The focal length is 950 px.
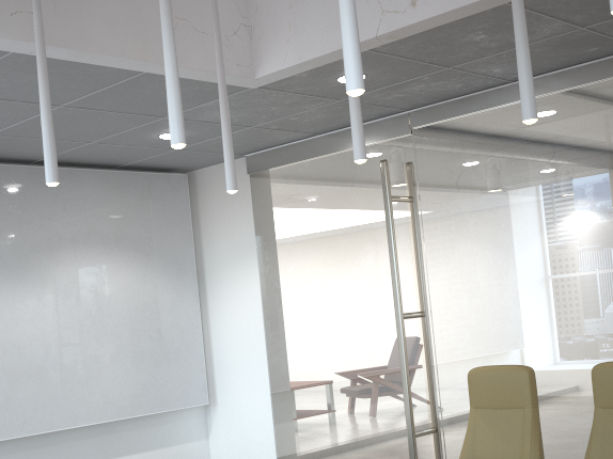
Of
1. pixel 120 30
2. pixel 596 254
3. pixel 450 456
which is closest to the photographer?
pixel 120 30

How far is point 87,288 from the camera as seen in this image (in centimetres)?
893

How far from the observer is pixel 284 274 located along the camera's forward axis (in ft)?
30.8

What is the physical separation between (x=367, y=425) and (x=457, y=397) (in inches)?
39.7

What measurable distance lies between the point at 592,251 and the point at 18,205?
491cm

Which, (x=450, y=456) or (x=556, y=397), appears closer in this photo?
(x=556, y=397)

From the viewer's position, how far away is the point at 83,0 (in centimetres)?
560

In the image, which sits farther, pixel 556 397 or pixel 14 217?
pixel 14 217

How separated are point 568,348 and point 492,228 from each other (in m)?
1.14

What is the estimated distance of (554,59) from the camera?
7167 mm

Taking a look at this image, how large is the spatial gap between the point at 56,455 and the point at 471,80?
499 cm

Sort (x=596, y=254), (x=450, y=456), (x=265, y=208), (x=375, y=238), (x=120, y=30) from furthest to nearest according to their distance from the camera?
(x=265, y=208)
(x=375, y=238)
(x=450, y=456)
(x=596, y=254)
(x=120, y=30)

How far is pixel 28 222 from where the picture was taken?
8.53 m

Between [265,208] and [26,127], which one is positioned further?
[265,208]

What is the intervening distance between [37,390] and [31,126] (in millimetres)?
2500

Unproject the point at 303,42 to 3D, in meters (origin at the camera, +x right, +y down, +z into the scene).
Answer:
(-0.02, -1.23, 6.37)

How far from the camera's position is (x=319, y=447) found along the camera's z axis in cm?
907

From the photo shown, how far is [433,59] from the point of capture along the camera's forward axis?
6.75 metres

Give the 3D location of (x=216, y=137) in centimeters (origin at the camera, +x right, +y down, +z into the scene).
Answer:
(-82, -83, 861)

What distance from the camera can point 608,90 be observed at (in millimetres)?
7309

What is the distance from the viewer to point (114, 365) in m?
9.05

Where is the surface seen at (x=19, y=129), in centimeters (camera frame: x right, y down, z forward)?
(-227, -80, 741)

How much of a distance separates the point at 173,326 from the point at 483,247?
3.42 metres
